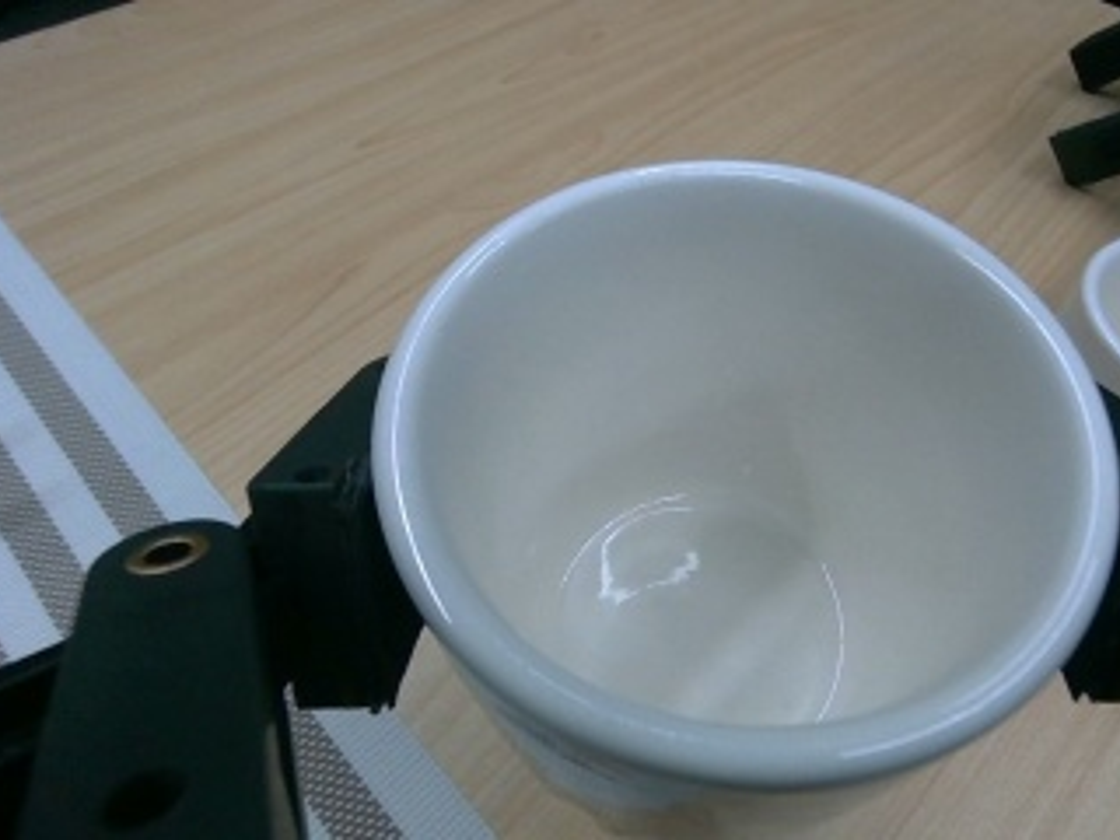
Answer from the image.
Operator: Could you tell me whether the white cup at (743, 488) would fit into a gap 3 centimeters wide?
A. No
B. Yes
Robot: A
Operator: Give me the range from the camera to the white cup at (743, 488).
A. 12.3 centimeters
B. 19.8 centimeters
C. 7.7 centimeters
Robot: A
